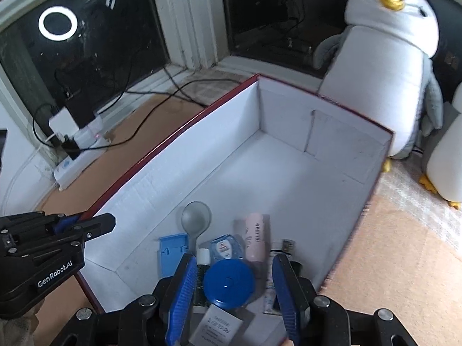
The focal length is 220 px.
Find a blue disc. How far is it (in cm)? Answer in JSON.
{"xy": [229, 280], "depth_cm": 20.1}
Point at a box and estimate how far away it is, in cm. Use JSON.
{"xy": [279, 151], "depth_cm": 31.5}
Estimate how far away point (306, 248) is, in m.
0.238
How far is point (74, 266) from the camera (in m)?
0.117
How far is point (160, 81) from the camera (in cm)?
45.8
